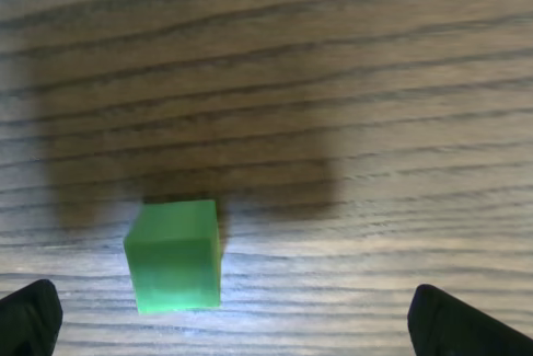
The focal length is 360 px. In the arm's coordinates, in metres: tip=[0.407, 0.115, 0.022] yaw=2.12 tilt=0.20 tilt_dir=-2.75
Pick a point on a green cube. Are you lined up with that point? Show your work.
Green cube: at (174, 254)
Going straight down, the gripper lands at: (231, 241)
Error right in the picture: about -0.017 m
Error up in the picture: about 0.009 m, ignoring height (the point only appears below the landing spot because of the viewpoint)
Picture right, in the arm's axes = (cos(yaw), sin(yaw)) = (cos(2.12), sin(2.12)) = (-0.522, 0.853)
Picture up, in the arm's axes = (-sin(yaw), cos(yaw)) = (-0.853, -0.522)
Move = error right * picture right + error up * picture up = -0.017 * (-0.522, 0.853) + 0.009 * (-0.853, -0.522) = (0.001, -0.019) m
Target = tip + move = (0.407, 0.115) + (0.001, -0.019) = (0.408, 0.096) m
Distance to move = sqrt(0.001^2 + (-0.019)^2) = 0.019 m
Lined up (within 0.02 m)? 0.019 < 0.02, so yes
